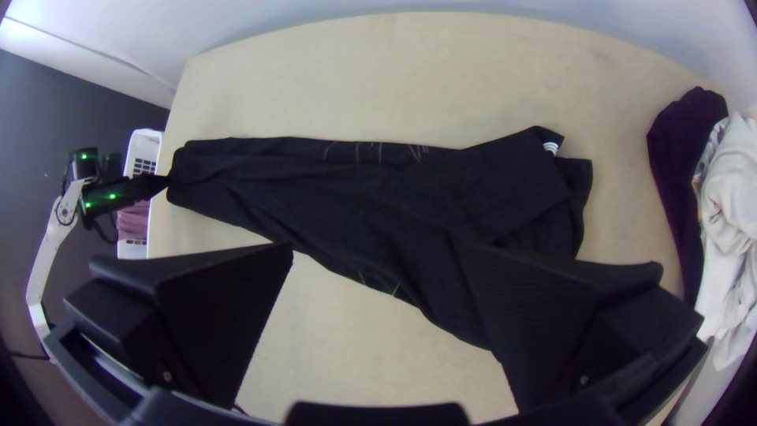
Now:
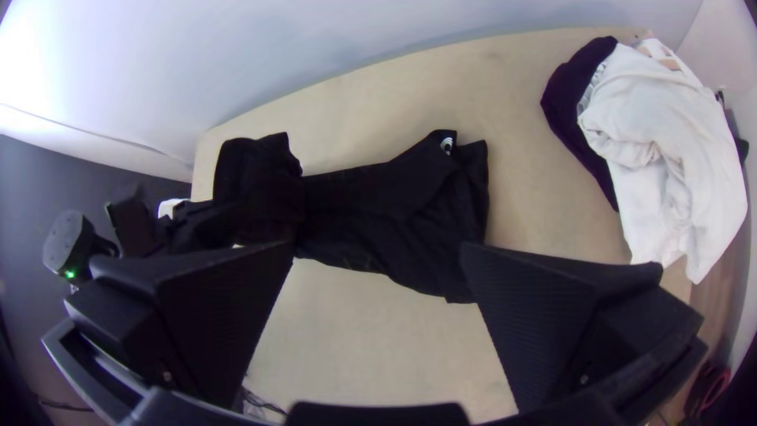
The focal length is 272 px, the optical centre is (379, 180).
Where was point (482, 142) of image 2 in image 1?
[588, 162]
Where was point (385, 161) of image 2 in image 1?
[453, 147]
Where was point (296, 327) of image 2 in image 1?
[270, 332]
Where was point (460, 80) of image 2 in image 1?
[565, 71]
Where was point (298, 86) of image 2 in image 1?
[329, 16]
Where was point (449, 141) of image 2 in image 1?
[553, 148]
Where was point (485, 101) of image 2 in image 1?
[592, 109]
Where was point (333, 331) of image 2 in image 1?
[321, 351]
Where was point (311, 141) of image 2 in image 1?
[338, 90]
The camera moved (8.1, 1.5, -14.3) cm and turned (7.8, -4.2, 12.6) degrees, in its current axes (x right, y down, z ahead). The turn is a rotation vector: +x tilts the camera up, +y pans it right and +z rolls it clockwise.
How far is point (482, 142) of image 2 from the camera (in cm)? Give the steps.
In image 1: (588, 162)
Lens distortion: too large to triangulate
Estimated depth: about 34.0 cm
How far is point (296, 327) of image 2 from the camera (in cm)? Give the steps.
In image 1: (270, 332)
Lens distortion: too large to triangulate
Estimated depth: about 45.7 cm
